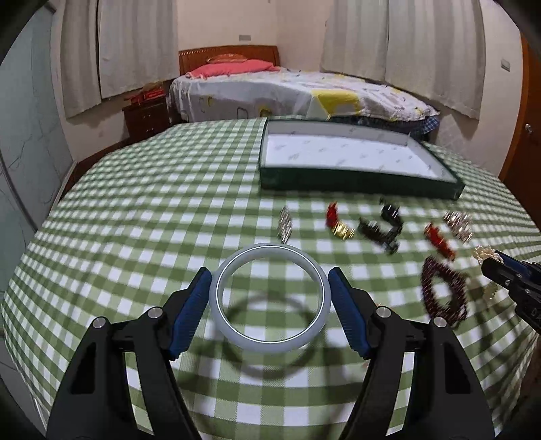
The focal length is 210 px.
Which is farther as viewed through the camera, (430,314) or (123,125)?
(123,125)

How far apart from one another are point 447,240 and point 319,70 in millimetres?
2503

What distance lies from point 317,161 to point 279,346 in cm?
27.7

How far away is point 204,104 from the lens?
116.6 cm

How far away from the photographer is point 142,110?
1.524 meters

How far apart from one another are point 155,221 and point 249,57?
2.816 m

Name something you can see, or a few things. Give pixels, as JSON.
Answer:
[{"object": "white bangle", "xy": [269, 300]}]

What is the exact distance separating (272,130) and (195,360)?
1.309 feet

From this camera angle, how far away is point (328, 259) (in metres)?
0.178

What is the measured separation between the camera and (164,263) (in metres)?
0.173

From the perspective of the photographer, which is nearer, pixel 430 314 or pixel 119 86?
pixel 430 314

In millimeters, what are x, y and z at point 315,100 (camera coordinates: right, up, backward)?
(129, 344, -526)

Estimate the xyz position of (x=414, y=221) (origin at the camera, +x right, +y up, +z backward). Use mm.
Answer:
(175, -3, -212)

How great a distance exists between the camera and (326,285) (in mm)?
116

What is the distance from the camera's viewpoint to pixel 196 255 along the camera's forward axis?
181 mm

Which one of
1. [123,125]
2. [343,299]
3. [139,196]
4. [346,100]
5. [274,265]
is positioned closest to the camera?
[343,299]

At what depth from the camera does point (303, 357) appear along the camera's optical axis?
0.116 metres

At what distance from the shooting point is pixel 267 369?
110 mm
